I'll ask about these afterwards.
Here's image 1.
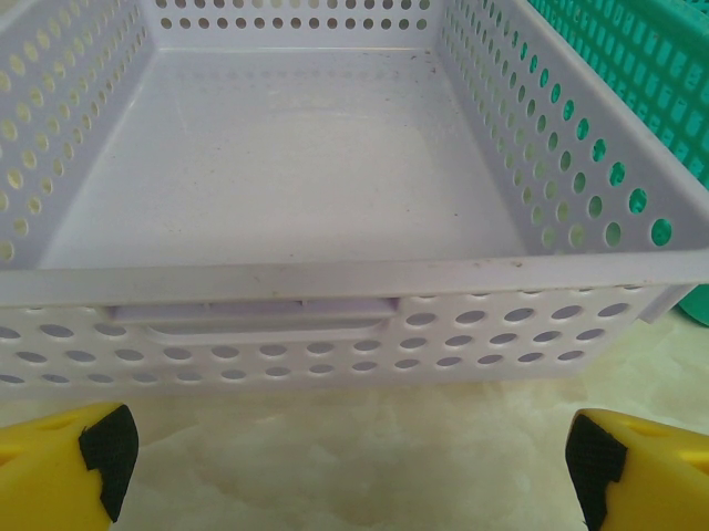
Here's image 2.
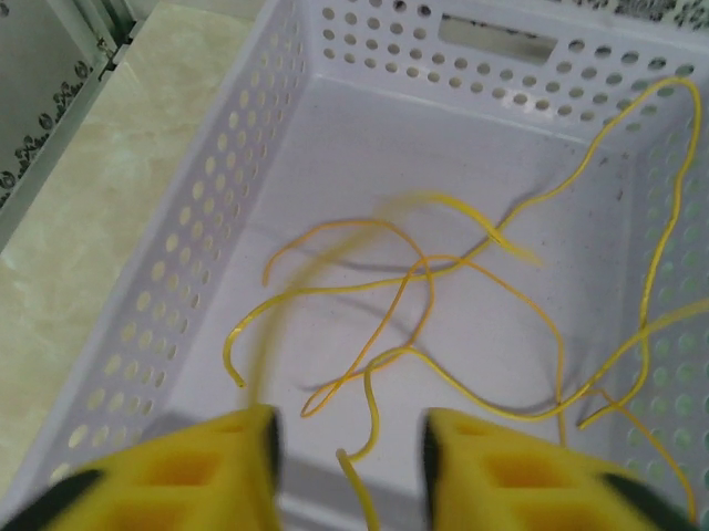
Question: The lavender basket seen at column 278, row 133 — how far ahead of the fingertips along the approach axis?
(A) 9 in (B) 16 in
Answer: (A)

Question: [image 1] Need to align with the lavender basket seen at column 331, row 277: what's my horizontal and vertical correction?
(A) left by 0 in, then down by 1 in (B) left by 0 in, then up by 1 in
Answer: (B)

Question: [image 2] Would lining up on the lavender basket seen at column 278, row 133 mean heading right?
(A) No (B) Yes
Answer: (A)

